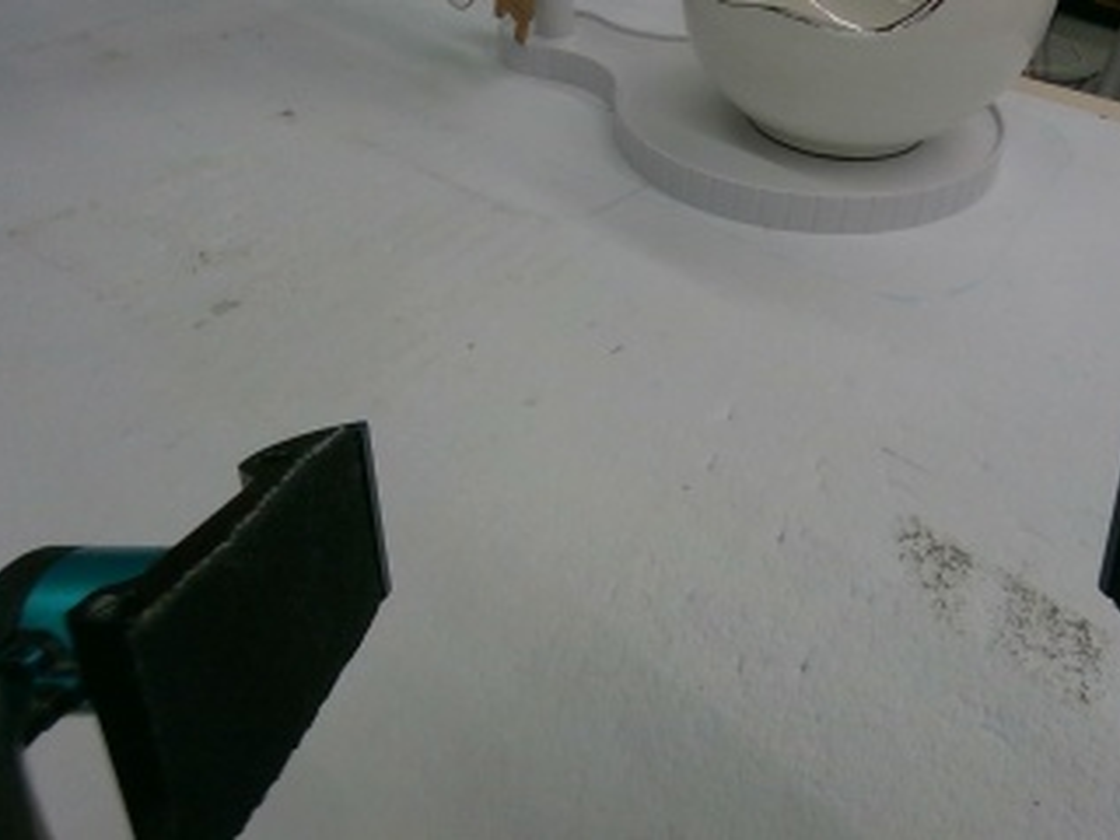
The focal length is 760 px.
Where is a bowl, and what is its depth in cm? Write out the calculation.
Location: (855, 75)
Endpoints: (712, 78), (1013, 78)
Apparent size = 1013 - 712 = 301 px
True size ~ 10.7 cm
Distance = focal length * true size / apparent size = 760 * 10.7 / 301 = 27.0 cm
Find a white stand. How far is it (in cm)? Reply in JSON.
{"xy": [691, 141], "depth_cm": 30.1}
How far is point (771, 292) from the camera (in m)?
0.25
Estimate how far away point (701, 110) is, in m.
0.32
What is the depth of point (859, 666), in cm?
16.2
